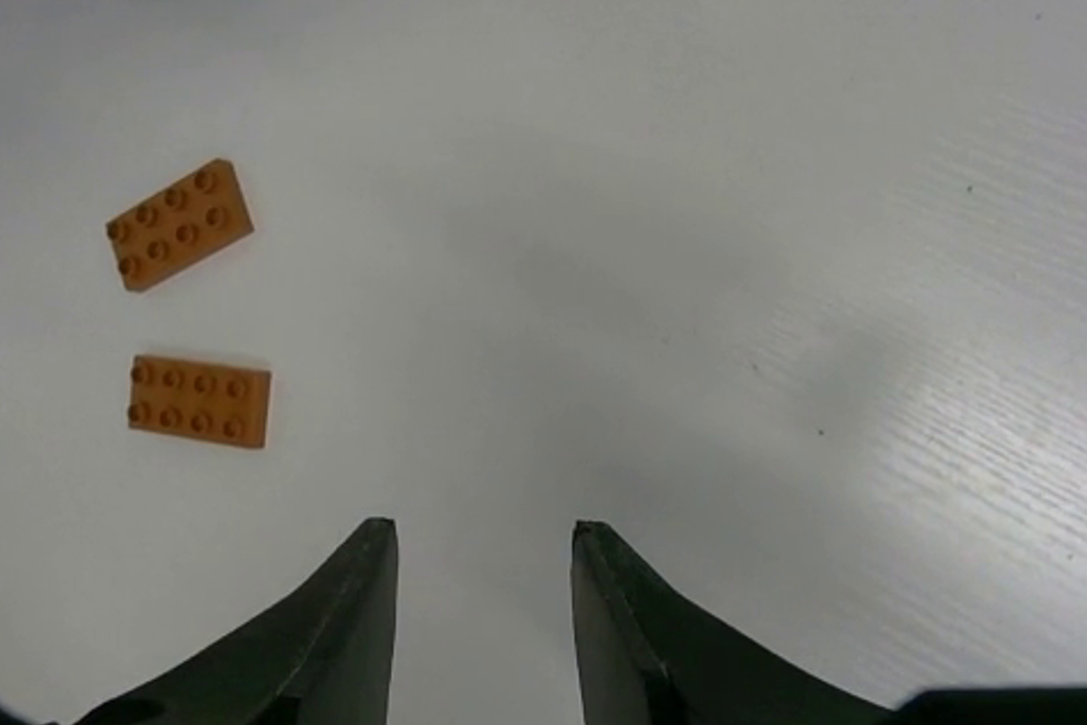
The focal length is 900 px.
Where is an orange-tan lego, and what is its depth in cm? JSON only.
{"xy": [195, 216], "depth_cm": 36.5}
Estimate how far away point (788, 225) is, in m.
0.292
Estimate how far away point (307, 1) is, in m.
0.354
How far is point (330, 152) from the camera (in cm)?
35.2
